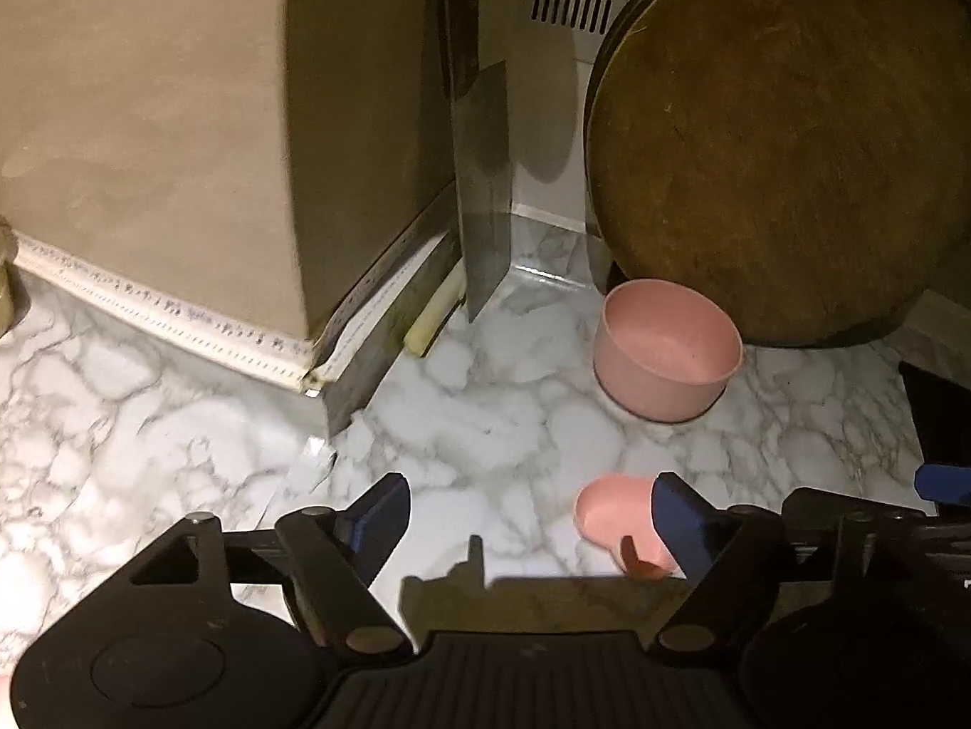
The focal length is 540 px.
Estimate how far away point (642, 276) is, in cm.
42.7
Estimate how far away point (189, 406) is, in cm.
33.0
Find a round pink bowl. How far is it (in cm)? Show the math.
Location: (665, 348)
Edge pixels: (603, 308), (721, 392)
Span in pixels = √((721 − 603)² + (392 − 308)²) = 145 px
Physical span ≈ 11.1 cm
Depth = focal length × physical span ÷ span in pixels = 540 × 11.1 ÷ 145 = 41.3 cm
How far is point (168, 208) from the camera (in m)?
0.25
